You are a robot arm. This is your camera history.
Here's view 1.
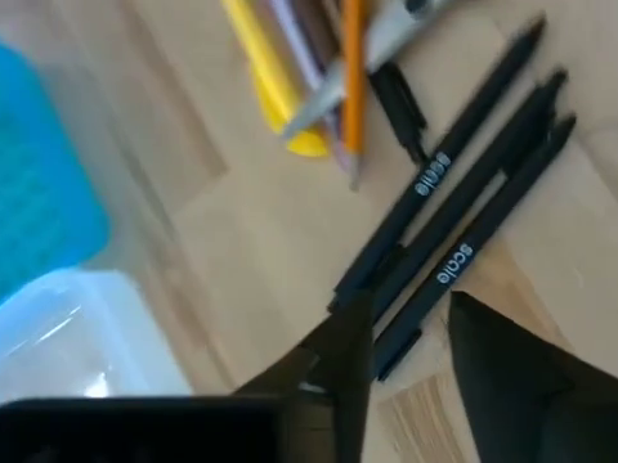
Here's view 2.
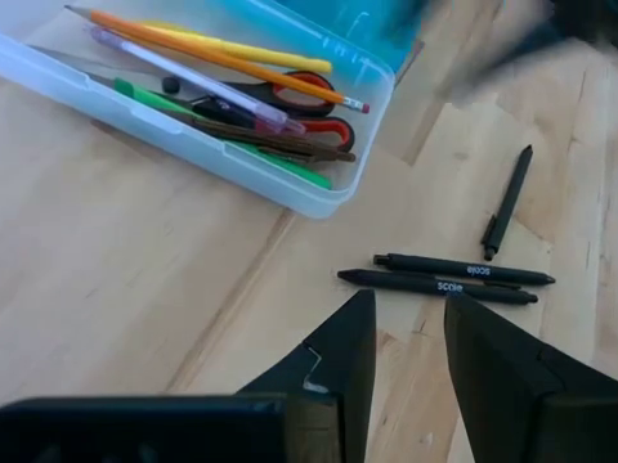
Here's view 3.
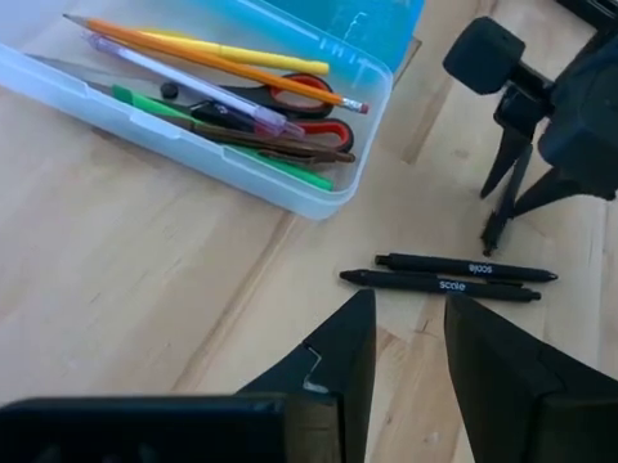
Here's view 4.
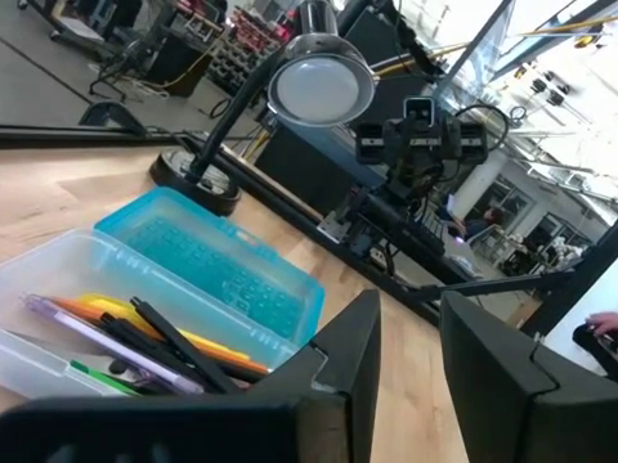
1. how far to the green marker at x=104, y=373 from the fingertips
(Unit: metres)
0.277
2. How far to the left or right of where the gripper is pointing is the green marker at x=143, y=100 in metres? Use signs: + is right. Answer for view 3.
-0.138
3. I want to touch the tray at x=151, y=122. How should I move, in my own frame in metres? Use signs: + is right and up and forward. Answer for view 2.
[-0.125, 0.037, 0.123]
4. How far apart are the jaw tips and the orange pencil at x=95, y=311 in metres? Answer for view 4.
0.314
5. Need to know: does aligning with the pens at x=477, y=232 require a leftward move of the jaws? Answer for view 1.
No.
